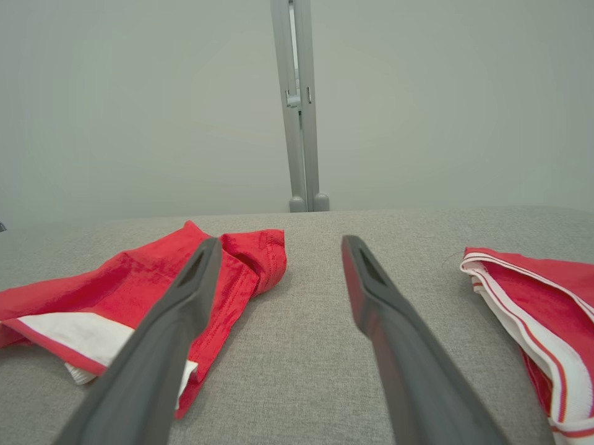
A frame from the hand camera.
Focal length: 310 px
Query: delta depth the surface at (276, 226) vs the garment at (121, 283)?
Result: 5.5 inches
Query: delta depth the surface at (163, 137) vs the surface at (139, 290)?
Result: 17.1 inches
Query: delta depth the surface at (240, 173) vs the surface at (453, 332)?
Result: 19.6 inches
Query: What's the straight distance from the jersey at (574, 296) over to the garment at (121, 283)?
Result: 14.8 inches
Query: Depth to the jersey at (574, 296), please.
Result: 9.3 inches
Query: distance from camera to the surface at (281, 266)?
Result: 11.4 inches
